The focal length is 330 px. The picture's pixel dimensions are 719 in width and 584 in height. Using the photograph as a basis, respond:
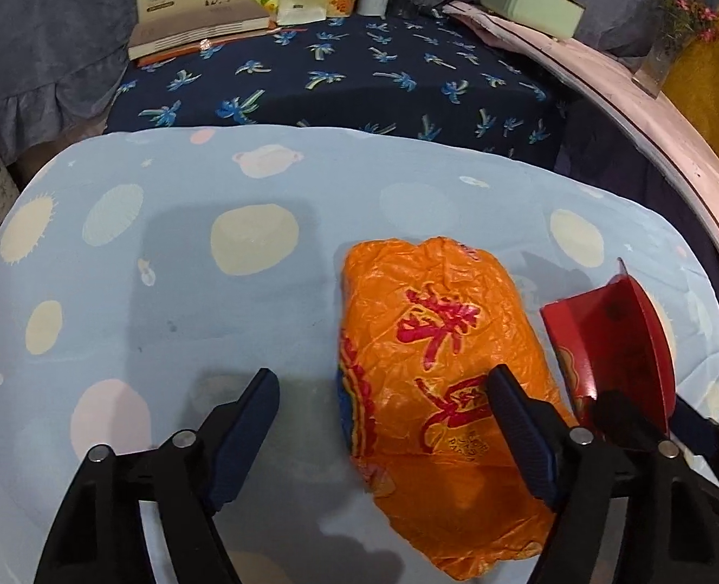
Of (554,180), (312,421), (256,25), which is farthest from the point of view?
(256,25)

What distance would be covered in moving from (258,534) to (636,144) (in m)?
0.55

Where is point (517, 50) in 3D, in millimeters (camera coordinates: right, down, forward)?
(276, -432, 428)

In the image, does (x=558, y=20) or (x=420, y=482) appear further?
(x=558, y=20)

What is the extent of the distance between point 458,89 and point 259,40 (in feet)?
0.94

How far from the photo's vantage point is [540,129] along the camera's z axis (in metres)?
0.48

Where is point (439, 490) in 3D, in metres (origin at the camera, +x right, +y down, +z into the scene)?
(0.024, 0.063, 0.090)

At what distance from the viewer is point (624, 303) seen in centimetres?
10.9

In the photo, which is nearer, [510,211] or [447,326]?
[447,326]

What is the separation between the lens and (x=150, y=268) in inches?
5.57

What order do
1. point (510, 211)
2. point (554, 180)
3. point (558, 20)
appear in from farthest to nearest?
point (558, 20) > point (554, 180) > point (510, 211)

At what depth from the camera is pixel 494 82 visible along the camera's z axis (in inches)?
15.18

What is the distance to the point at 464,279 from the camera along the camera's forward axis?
0.12 m

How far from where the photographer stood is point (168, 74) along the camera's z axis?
291 mm

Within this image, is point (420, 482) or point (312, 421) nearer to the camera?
point (420, 482)

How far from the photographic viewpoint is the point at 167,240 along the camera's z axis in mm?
151

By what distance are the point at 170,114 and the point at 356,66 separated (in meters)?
0.22

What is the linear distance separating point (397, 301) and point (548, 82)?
57.0 cm

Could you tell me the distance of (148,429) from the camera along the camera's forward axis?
0.10 metres

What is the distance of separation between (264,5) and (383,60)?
268mm

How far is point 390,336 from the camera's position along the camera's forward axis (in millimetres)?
109

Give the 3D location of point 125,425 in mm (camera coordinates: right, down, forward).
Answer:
(-97, 55, 104)

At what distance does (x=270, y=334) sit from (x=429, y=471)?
8.0 cm
